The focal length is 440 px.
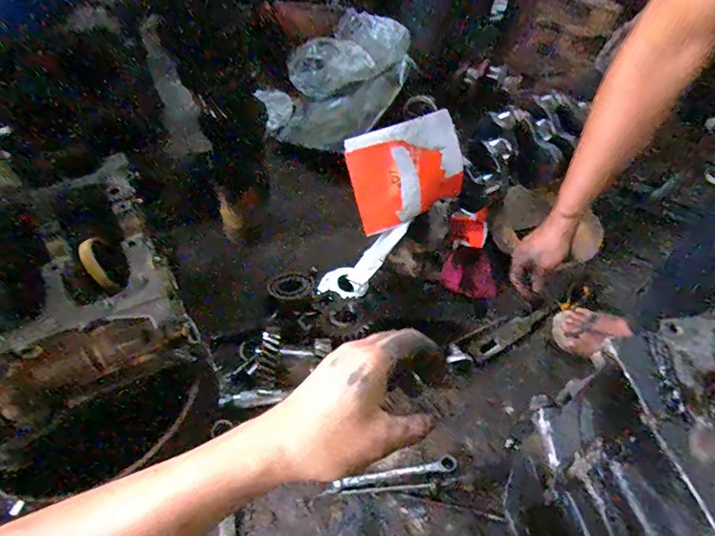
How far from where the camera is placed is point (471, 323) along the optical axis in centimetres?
91.5

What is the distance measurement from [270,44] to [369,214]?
792mm

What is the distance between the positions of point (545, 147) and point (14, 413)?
1016 millimetres

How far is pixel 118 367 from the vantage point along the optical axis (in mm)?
607

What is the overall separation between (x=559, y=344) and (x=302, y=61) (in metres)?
1.108

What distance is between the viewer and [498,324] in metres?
0.921

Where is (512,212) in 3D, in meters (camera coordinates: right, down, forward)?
(0.352, -0.126, 0.992)

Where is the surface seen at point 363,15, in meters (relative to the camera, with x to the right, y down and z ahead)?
(0.019, -0.829, 1.432)

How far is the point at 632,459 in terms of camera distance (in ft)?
1.396

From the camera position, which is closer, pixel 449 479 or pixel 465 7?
pixel 449 479

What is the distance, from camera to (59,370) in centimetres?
54.5

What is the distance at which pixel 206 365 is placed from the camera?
0.702 metres

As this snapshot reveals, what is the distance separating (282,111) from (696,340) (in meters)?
1.121

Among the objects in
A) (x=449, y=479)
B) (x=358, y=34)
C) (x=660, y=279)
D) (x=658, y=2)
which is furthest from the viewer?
(x=358, y=34)

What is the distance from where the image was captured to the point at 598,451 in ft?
1.503

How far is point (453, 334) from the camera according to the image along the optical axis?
0.892 meters

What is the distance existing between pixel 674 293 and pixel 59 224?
1.045 m

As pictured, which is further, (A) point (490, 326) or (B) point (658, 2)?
(A) point (490, 326)

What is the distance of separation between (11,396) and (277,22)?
3.723ft

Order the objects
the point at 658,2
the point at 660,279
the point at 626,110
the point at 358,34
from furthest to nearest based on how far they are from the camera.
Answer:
1. the point at 358,34
2. the point at 660,279
3. the point at 626,110
4. the point at 658,2

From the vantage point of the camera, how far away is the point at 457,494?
27.24 inches

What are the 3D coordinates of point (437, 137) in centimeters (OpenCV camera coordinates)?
(14.0, -22.9, 76.4)

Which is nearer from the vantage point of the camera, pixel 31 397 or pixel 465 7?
pixel 31 397
